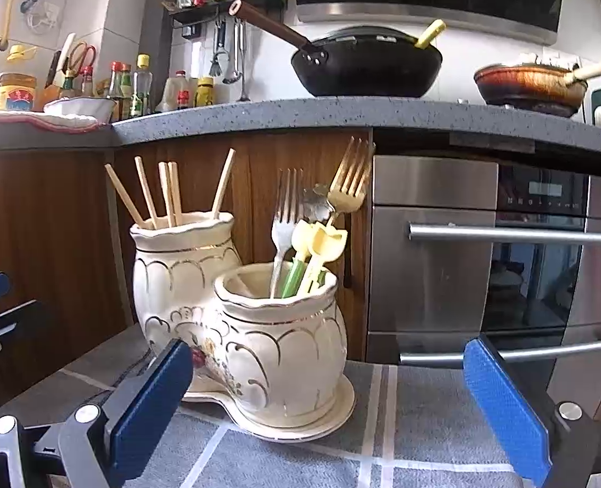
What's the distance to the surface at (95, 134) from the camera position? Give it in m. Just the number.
0.475
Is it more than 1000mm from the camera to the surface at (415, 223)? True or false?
False.
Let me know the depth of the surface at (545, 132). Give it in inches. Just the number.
15.5
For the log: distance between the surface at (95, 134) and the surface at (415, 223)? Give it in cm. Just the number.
54.6
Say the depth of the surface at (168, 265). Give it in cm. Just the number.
22.0
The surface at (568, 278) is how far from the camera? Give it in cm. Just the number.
45.7
